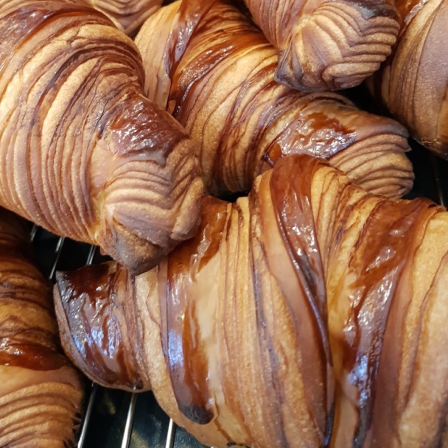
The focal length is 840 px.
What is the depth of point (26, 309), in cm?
30.7
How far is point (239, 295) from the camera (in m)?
0.256
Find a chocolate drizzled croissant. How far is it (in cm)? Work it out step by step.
Location: (256, 105)
Opposite edges: (138, 34), (406, 191)
Apparent size = sqrt((406 - 138)^2 + (191 - 34)^2) = 311 px
True size: about 11.5 cm
Depth = focal length * true size / apparent size = 840 * 11.5 / 311 = 31.1 cm
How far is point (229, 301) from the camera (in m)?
0.256
